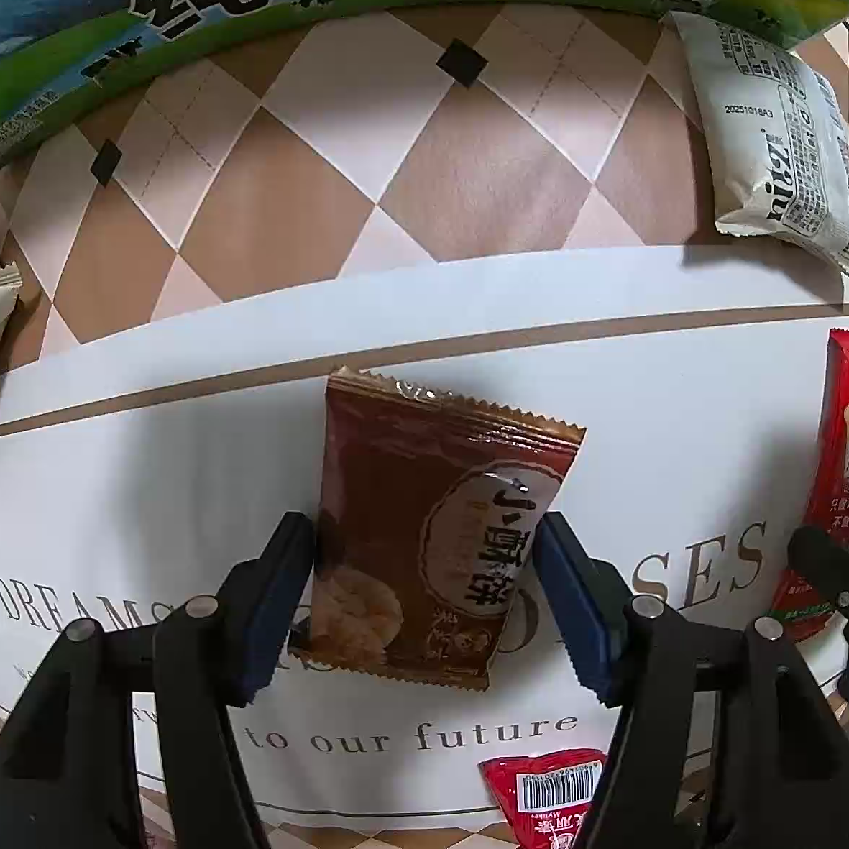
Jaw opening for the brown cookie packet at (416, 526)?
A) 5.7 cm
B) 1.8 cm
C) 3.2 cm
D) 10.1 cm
A

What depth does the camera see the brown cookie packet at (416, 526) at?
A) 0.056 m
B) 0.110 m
B

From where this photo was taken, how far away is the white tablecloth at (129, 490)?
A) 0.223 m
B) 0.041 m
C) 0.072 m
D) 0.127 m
D

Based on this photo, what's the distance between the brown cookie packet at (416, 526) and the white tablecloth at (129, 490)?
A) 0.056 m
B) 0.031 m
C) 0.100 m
C

